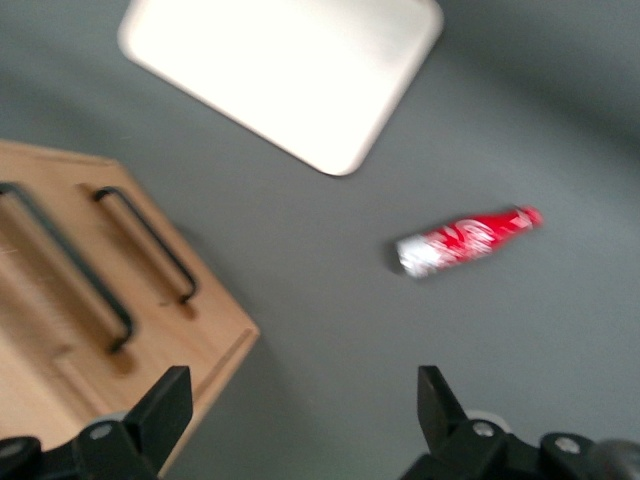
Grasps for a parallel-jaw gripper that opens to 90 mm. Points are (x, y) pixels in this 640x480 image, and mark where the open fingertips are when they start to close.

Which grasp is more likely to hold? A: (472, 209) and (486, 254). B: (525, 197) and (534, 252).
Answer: A

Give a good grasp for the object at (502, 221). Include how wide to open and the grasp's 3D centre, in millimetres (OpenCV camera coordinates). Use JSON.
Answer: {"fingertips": [[459, 212], [475, 258]], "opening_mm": 70, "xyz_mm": [203, -6, 544]}

